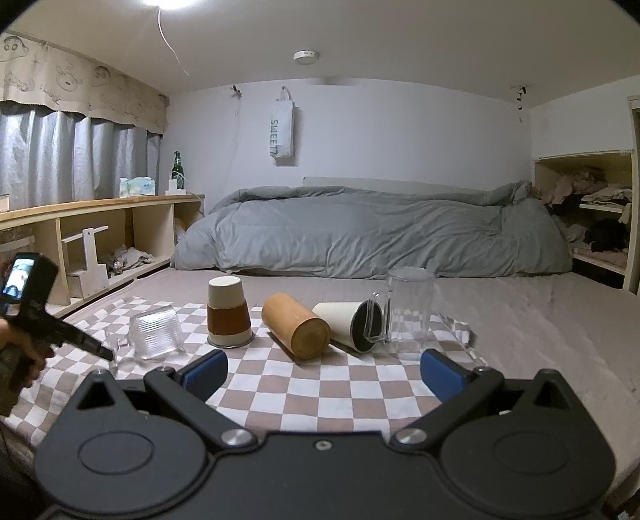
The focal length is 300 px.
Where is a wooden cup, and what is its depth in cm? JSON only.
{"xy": [301, 331], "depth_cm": 41.3}
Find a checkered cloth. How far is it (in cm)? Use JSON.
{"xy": [343, 391], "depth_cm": 35.6}
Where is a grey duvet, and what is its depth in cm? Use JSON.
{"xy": [336, 232], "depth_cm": 121.6}
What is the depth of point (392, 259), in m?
1.179
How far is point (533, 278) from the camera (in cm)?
110.6
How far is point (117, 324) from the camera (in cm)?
48.7
